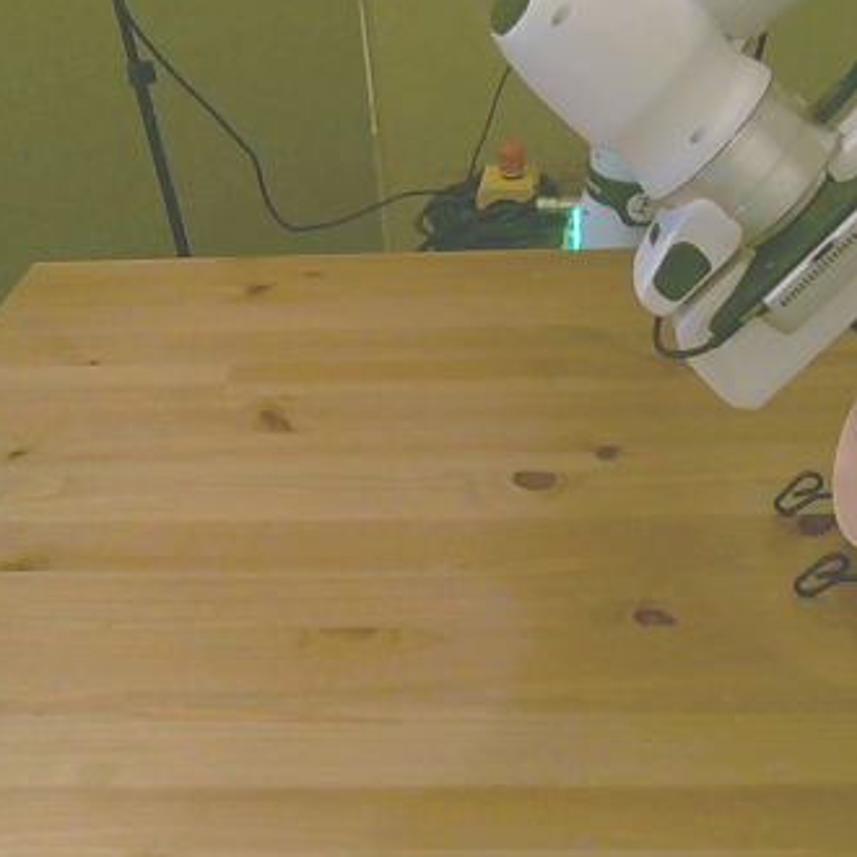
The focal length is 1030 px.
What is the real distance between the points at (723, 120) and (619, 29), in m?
0.066
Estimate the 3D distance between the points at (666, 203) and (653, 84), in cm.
6.7
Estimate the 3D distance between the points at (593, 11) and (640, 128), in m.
0.059
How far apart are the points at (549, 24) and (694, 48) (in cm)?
7.0
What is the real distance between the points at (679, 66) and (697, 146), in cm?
3.9
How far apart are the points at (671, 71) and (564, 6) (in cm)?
5.8
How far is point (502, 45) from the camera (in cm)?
50.9
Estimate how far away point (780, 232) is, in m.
0.518
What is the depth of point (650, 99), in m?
0.486
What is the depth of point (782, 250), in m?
0.523
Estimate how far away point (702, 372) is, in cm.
55.8
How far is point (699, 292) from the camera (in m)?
0.531
